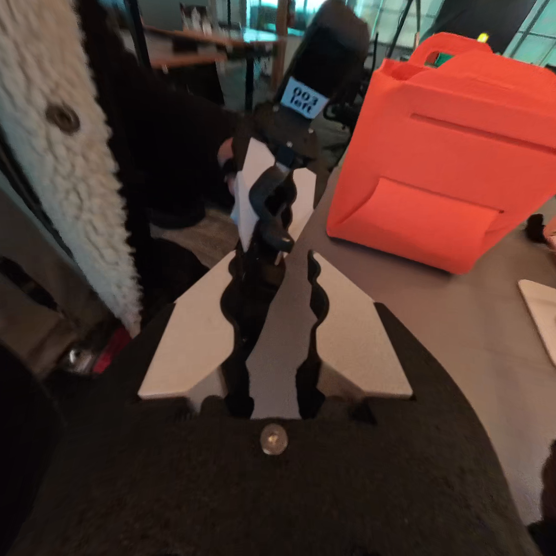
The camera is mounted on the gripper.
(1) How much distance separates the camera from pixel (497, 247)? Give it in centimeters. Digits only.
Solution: 57
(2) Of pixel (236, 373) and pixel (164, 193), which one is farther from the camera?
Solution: pixel (164, 193)
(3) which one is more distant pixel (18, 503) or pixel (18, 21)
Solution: pixel (18, 503)
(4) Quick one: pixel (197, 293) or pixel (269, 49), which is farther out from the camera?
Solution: pixel (269, 49)
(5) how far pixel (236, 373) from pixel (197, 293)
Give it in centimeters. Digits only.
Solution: 4
